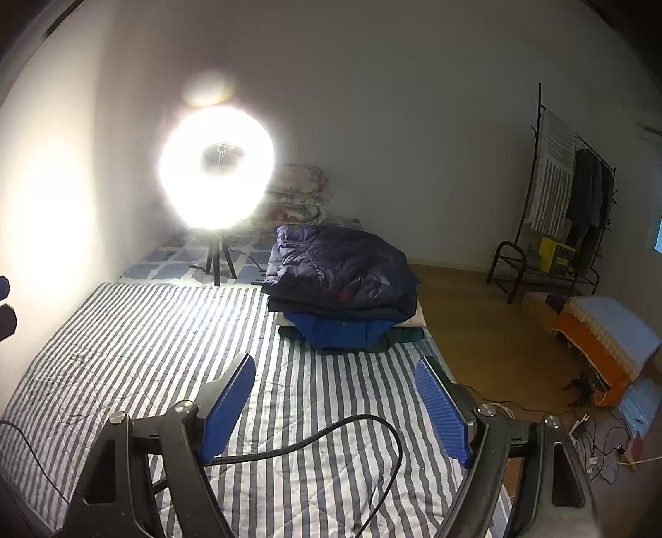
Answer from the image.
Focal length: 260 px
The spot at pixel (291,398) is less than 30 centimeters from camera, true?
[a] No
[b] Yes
[a] No
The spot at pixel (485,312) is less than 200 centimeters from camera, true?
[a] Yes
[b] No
[a] Yes
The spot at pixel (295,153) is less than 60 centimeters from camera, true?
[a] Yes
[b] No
[b] No
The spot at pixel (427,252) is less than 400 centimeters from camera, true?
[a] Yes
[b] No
[a] Yes
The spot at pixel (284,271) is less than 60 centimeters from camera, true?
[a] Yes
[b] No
[a] Yes
